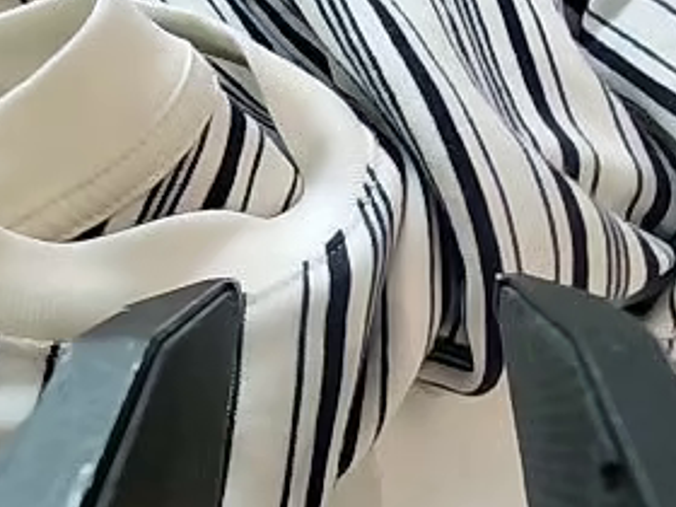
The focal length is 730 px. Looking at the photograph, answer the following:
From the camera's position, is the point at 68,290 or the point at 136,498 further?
the point at 68,290

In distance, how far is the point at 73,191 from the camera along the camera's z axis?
13.2 cm

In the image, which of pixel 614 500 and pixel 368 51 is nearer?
pixel 614 500

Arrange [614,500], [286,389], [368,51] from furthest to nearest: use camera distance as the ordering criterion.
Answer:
[368,51] → [286,389] → [614,500]

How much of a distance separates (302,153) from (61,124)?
4.3 centimetres

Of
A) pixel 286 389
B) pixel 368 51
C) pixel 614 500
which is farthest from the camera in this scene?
pixel 368 51

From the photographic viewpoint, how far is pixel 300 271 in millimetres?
120

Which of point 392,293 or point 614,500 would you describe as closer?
point 614,500

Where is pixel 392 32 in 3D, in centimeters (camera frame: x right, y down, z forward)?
(1.2, -4.7, 15.6)

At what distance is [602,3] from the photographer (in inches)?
6.70

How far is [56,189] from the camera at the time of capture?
0.131 m

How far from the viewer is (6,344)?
116 millimetres

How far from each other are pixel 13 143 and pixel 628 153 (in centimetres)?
11.7

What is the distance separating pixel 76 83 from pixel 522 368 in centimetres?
9.0

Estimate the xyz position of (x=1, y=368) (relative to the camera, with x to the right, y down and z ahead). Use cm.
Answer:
(-5.1, 1.7, 11.5)

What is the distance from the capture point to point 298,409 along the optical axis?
116mm

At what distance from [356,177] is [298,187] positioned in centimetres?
1.3

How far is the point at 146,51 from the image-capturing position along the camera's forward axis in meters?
0.134

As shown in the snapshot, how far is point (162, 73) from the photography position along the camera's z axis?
0.445 feet

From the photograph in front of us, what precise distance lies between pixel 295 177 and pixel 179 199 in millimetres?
22

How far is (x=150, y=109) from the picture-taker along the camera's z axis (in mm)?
136

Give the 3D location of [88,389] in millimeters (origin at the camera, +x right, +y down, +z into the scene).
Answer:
(-23, 13, 70)
